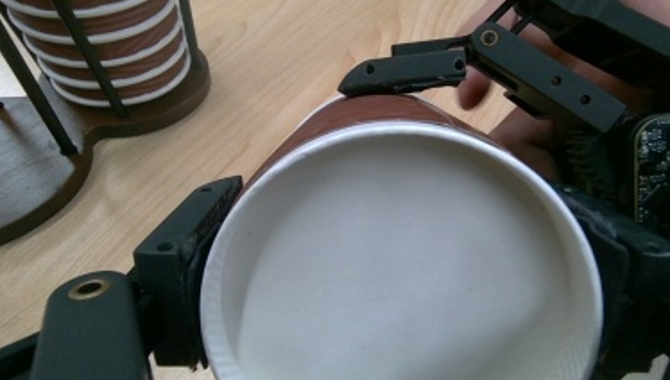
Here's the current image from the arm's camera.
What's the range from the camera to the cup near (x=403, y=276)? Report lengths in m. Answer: about 0.07 meters
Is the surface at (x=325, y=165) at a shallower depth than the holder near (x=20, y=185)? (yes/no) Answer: yes
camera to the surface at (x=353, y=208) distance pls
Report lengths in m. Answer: about 0.07 meters
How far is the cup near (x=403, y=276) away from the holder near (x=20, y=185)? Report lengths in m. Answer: about 0.22 meters
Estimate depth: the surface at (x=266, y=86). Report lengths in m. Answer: about 0.29 meters
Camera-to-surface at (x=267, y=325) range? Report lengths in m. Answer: about 0.07 meters
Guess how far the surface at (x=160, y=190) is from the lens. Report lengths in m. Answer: about 0.22 meters
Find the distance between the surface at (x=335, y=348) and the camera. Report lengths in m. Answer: about 0.07 meters
